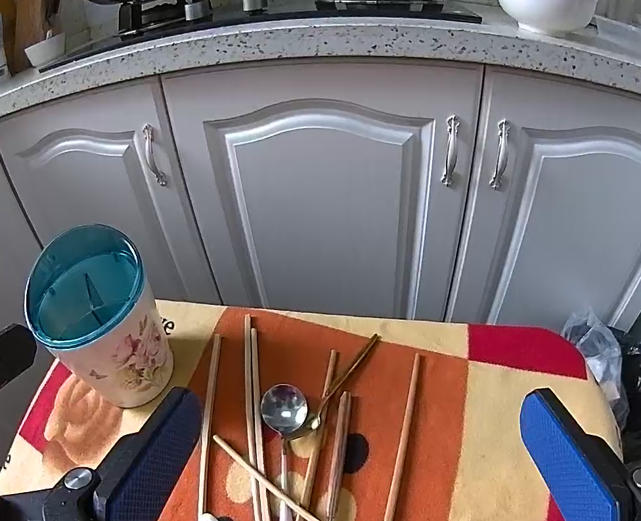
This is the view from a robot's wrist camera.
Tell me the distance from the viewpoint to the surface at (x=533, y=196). approximately 54.5 cm
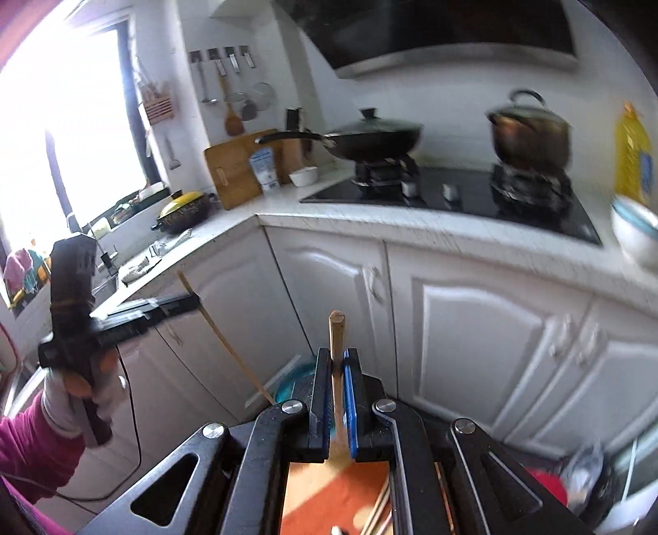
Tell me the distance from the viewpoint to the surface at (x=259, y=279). approximately 84.9 cm
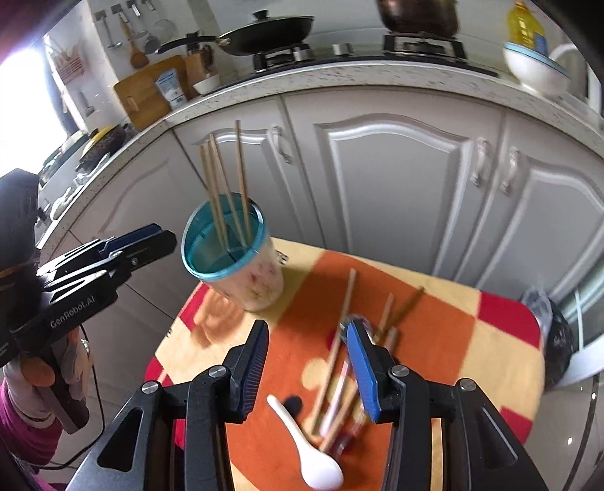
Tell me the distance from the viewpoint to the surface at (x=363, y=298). approximately 31.8 cm
